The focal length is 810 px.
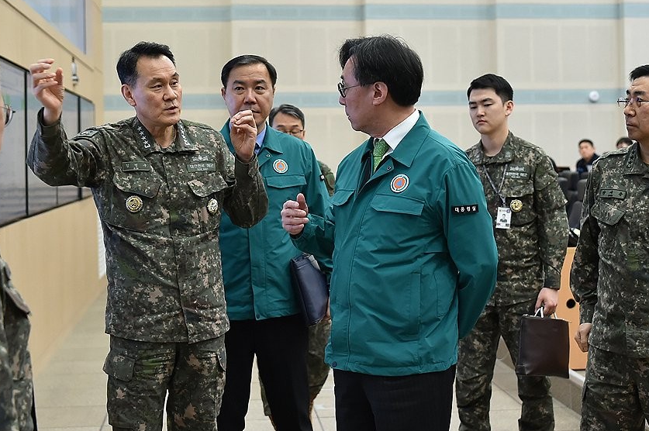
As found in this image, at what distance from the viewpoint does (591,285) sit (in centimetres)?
304

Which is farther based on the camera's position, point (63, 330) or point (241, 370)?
point (63, 330)

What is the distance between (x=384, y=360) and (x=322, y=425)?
2.64 meters

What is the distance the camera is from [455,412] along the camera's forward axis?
5275 mm

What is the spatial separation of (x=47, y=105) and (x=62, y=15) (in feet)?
19.6

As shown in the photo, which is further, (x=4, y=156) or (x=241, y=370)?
(x=4, y=156)

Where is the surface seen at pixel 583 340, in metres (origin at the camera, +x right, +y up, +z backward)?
(0.94, -0.45, -2.99)

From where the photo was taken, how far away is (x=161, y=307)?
256 cm

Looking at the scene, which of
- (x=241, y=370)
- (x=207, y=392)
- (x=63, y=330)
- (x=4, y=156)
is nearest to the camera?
(x=207, y=392)

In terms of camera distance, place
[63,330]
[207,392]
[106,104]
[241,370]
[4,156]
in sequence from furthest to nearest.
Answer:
[106,104] → [63,330] → [4,156] → [241,370] → [207,392]

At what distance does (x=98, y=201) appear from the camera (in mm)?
2648

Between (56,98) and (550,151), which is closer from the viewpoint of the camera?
(56,98)

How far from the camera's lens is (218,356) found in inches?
105

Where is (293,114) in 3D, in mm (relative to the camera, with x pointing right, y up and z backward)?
(-183, 595, -4751)

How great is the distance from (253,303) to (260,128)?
2.38ft

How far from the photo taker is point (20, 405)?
1.60 metres

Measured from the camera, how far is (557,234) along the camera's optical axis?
12.2 ft

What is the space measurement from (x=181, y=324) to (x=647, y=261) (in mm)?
1536

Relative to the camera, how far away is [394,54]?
2319mm

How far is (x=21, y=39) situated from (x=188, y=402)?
146 inches

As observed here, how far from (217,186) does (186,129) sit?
25 centimetres

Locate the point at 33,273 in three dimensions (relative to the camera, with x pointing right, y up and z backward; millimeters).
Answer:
(-2074, -413, -5721)

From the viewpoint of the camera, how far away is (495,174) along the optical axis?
3.81 metres
